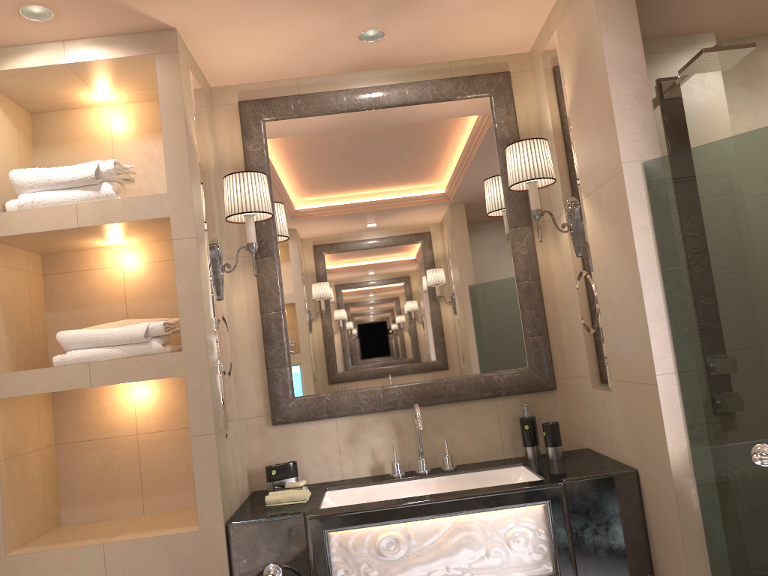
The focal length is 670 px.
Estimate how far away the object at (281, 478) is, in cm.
250.6
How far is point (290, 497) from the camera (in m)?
2.292
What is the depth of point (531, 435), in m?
2.526
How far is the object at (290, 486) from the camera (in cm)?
241.5
